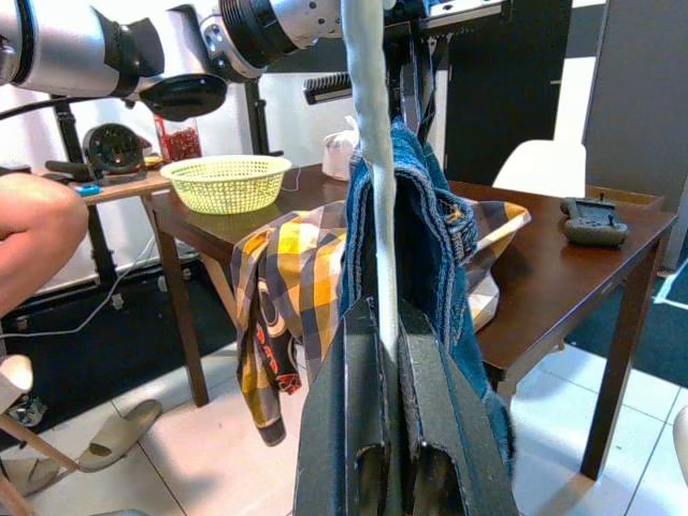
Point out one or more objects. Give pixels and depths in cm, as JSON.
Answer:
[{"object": "yellow basket", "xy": [227, 181], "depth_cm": 86.5}]

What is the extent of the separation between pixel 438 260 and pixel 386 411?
0.055m

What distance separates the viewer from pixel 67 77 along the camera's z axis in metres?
0.284

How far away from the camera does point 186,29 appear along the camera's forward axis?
0.306 metres

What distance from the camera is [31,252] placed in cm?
87.4

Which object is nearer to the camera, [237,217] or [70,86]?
[70,86]

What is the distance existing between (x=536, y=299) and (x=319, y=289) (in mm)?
290

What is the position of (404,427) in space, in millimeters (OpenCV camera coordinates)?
(10, 29, 71)

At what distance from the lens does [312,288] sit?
60.2cm

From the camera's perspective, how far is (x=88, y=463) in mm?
1234

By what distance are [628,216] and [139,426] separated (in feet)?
4.691

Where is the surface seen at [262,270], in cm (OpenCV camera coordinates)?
(-13.2, 2.9, 70.6)

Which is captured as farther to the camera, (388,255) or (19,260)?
(19,260)

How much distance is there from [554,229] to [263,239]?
1.757ft

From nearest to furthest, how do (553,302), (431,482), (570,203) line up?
(431,482) → (553,302) → (570,203)

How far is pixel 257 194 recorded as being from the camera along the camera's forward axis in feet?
2.991

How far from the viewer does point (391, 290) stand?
9.0cm

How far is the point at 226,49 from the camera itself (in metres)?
0.308
